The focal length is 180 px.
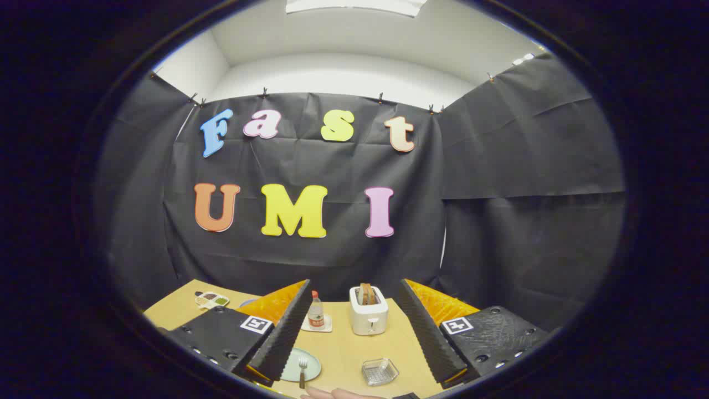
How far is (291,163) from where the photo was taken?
945mm

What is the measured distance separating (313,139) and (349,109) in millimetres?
384

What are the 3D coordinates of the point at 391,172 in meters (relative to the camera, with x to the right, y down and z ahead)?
(0.190, -0.207, 1.050)

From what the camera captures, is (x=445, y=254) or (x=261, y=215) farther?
(x=445, y=254)

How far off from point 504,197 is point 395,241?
663 mm

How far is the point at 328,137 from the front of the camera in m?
1.018

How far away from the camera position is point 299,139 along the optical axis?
0.975m

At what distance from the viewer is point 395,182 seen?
1.030 m

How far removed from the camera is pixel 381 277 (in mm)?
961

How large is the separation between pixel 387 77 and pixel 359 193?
1300mm

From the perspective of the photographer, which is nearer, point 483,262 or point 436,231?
point 483,262

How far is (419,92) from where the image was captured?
1.239 m

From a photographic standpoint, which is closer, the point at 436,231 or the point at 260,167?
the point at 260,167

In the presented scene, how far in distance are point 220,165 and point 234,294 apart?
87.2 cm

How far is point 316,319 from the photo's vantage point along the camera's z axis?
49.3 cm

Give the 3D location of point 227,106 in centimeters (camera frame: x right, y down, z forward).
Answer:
(-102.1, -85.9, 87.3)

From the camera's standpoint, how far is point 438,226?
3.302 feet

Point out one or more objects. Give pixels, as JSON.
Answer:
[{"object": "plate", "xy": [313, 364]}]
